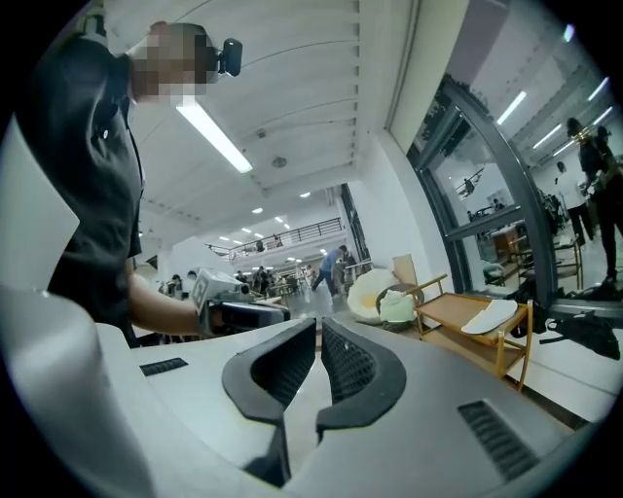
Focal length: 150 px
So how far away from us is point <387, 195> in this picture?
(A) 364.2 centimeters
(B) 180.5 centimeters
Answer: B
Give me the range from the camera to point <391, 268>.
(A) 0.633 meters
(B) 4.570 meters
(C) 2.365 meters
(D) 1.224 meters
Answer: C
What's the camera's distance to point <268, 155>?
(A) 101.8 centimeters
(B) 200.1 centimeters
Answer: B
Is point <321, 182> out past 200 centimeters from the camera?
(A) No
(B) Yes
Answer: B
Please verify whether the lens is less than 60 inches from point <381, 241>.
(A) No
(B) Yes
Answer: A
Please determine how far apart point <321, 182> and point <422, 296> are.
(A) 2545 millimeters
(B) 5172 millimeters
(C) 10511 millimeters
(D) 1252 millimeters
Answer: A
